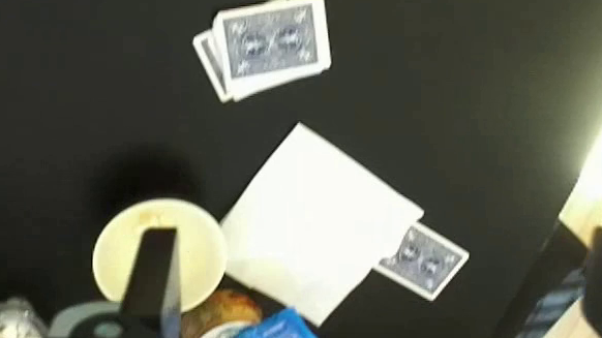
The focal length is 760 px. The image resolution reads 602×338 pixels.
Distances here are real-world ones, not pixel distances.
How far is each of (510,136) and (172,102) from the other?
1.086ft

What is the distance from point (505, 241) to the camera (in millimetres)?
802

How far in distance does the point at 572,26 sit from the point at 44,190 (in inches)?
19.87

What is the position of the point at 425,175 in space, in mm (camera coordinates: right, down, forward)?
(119, 6, 747)

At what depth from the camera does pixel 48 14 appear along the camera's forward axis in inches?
23.55

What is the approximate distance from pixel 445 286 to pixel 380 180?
5.96 inches

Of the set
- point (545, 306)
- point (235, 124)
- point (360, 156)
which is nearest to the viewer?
point (235, 124)

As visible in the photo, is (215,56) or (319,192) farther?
(319,192)

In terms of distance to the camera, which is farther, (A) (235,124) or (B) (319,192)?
(B) (319,192)

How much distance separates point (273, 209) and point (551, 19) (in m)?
0.310

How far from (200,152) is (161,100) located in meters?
0.060

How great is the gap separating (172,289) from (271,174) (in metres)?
0.568

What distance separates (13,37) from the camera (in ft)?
1.963

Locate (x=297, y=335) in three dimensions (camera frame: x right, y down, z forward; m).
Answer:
(-0.004, 0.153, 0.700)

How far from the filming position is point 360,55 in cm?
68.1

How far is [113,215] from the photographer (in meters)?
0.681

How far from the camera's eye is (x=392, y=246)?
30.31 inches

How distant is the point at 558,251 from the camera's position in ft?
4.101

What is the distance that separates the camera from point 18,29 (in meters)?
0.596

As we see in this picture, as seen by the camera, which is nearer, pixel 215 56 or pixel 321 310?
pixel 215 56

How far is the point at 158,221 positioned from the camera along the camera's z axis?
2.188ft

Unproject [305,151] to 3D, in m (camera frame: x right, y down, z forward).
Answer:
(0.003, -0.016, 0.705)

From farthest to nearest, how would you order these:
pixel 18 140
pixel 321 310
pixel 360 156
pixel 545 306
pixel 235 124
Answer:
pixel 545 306 > pixel 321 310 > pixel 360 156 > pixel 235 124 > pixel 18 140
